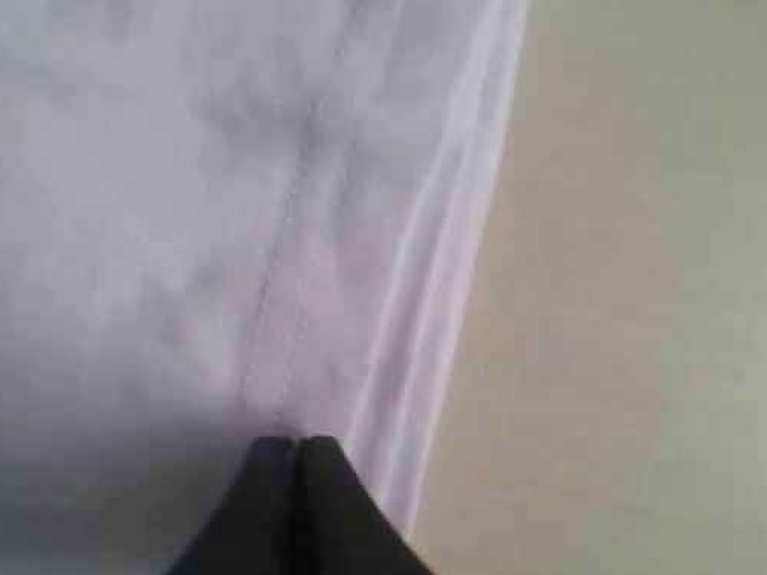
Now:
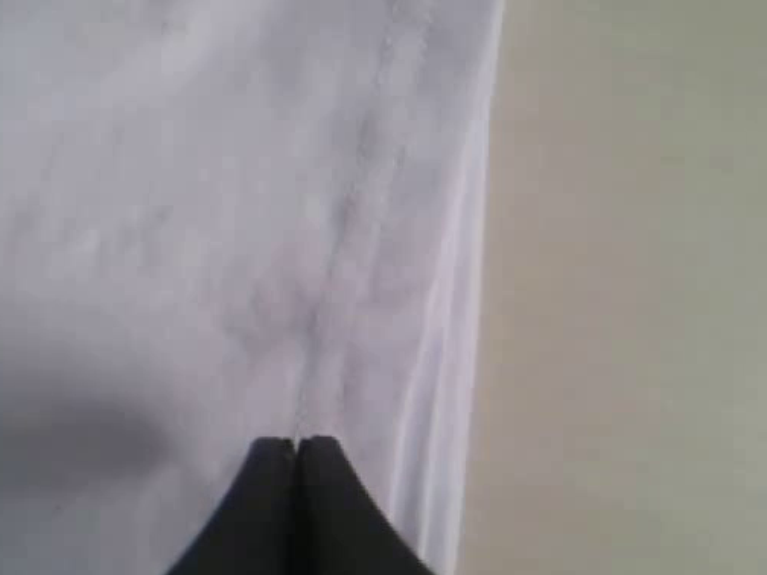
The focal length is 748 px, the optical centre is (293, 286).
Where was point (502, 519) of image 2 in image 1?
[505, 362]
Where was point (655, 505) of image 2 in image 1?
[672, 346]
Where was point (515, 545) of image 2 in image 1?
[516, 389]
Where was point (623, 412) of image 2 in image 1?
[645, 244]
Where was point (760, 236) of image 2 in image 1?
out of view
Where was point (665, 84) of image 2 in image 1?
out of view
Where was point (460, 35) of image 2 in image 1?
out of view
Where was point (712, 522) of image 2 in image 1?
[733, 364]
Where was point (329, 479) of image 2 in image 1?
on the gripper
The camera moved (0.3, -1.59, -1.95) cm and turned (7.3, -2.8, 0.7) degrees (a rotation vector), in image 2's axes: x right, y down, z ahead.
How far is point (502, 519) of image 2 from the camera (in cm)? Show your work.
Same point in image 1: (505, 362)
Lens distortion: small
With the camera's turn undone = (505, 362) rotated by (-7.3, 2.8, -0.7) degrees = (552, 459)
Disparity in y = 459 - 519 = -60 px
Pixels from centre = 459 - 286 = 173 px
Depth = (focal length × move down - pixels from centre × move ahead) / disparity = (748 × (-1.59) - 173 × (-1.95)) / (-60) = (-1189.32 - (-337.35)) / (-60) = -851.97 / (-60) = 14.2 cm
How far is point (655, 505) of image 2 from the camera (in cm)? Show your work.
Same point in image 1: (672, 346)
Lens distortion: small
With the camera's turn undone = (672, 346) rotated by (-7.3, 2.8, -0.7) degrees = (728, 441)
Disparity in x = 728 - 655 = 73 px
Pixels from centre = 728 - 293 = 435 px
Depth = (focal length × move right - pixels from centre × move ahead) / disparity = (748 × 0.3 - 435 × (-1.95)) / 73 = (224.4 - (-848.25)) / 73 = 1072.65 / 73 = 14.7 cm
